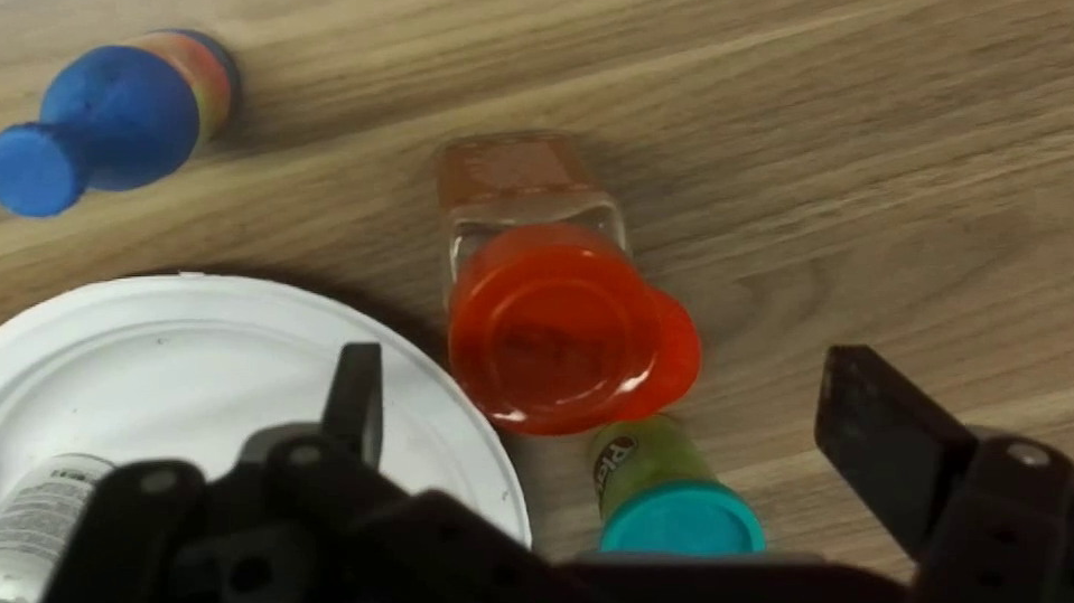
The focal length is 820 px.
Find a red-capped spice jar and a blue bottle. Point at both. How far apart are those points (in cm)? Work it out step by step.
Red-capped spice jar: at (552, 333), depth ≈ 16.6 cm
Blue bottle: at (117, 115), depth ≈ 17.2 cm
Offset in the image plane ≈ 10.1 cm
Depth offset = 17.2 - 16.6 = 0.6 cm
Distance = √(offset in the image plane² + depth offset²) = √(10.1² + 0.6²) = 10.1 cm
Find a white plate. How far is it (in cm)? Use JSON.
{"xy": [211, 333], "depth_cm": 27.4}
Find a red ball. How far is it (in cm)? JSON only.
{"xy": [678, 356], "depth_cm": 24.2}
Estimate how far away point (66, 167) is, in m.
0.148
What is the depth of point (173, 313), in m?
0.256
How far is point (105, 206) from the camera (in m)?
0.264
